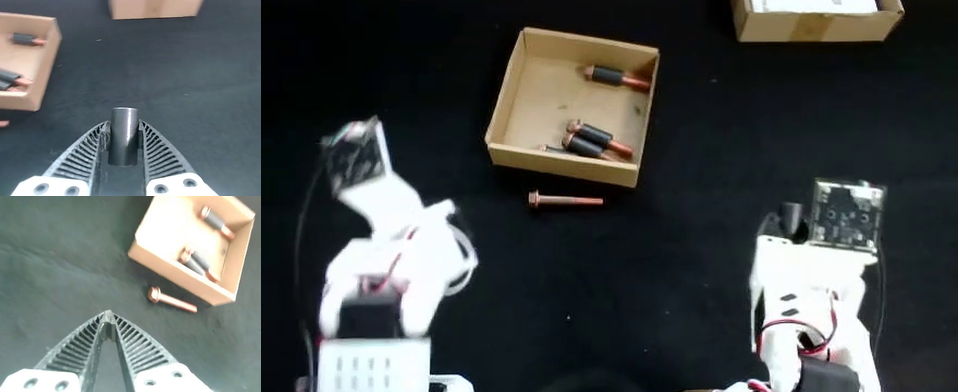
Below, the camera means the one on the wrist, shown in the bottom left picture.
I need to know if the box at 171,273 is closer than 0.4 meters to the camera. (Y/N)
Answer: Y
ok so point 221,226 and the bolt at 171,300, which one is further away from the camera in this shot
Reply in plain English.
Answer: From the camera's viewpoint, the farther of point 221,226 and the bolt at 171,300 is point 221,226.
How far is point 145,238 from where the picture was taken? Reply in plain English.
Answer: Relative to the camera, point 145,238 sits at a depth of 0.256 meters.
